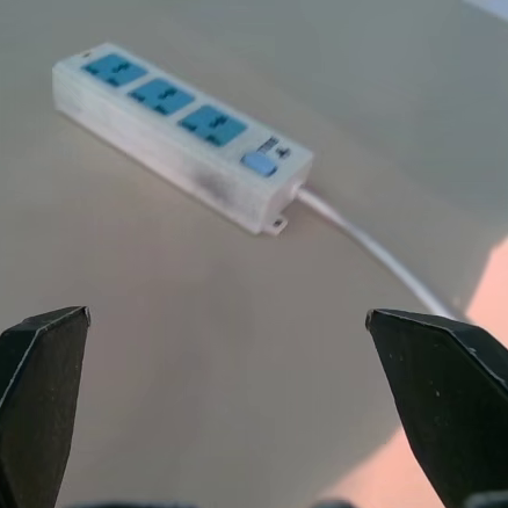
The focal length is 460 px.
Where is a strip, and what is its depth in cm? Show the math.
Position in the image: (179, 129)
Edge pixels: (55, 67), (293, 198)
Apparent size = sqrt((293 - 55)^2 + (198 - 67)^2) = 272 px
Physical size ≈ 17.9 cm
Distance from the camera = focal length * physical size / apparent size = 460 * 17.9 / 272 = 30.3 cm
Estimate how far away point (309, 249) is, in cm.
28.2
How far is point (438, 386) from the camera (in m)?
0.077
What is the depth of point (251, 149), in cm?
27.8
